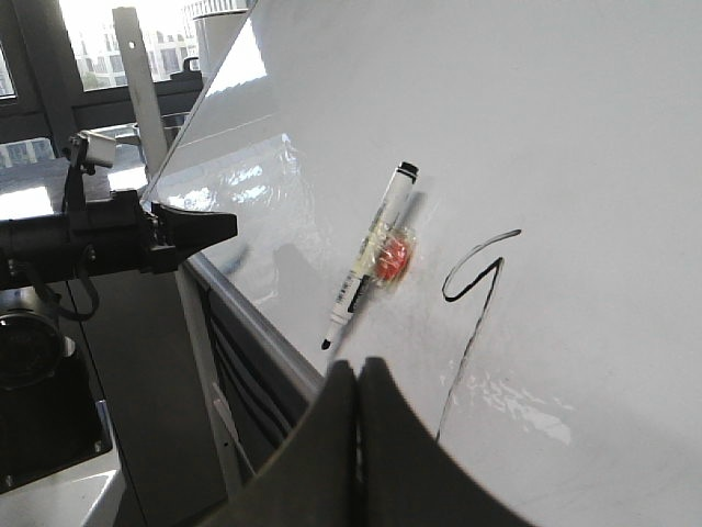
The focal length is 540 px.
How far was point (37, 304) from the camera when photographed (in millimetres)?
423

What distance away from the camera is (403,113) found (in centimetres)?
43.7

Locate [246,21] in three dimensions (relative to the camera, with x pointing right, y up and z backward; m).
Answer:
(-0.182, 0.386, -0.905)

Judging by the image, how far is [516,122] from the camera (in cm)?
33.7

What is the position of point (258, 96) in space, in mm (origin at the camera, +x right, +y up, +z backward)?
(-127, 205, -708)

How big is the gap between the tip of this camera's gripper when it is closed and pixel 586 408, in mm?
161

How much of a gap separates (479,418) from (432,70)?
276mm

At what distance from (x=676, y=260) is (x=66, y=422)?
469 mm

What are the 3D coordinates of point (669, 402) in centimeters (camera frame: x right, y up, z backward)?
(12.4, -5.9, -21.4)

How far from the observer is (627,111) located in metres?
0.280

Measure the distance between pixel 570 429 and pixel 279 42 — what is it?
2.116 feet

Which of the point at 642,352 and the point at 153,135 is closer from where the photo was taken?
the point at 642,352

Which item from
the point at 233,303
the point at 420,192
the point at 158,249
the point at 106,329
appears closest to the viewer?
the point at 420,192

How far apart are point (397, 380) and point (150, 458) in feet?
3.329

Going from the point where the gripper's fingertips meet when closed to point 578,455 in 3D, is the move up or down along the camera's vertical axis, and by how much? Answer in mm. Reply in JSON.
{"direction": "down", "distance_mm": 55}

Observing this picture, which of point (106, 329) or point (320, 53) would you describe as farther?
point (106, 329)

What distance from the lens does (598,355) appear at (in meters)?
0.242

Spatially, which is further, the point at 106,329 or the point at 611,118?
the point at 106,329

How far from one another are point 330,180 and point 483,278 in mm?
215

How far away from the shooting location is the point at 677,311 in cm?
22.5

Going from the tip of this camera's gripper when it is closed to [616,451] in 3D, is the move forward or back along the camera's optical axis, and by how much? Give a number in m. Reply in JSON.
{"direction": "forward", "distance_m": 0.104}

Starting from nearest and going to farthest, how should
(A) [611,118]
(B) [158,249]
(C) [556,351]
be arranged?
(C) [556,351] → (A) [611,118] → (B) [158,249]

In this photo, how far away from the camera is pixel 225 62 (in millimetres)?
901

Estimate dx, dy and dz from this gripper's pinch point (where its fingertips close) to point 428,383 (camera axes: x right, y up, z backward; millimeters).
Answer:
(41, -43, -189)

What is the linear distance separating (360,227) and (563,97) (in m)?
0.171

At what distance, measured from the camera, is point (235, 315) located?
505mm

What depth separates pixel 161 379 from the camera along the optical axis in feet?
3.646
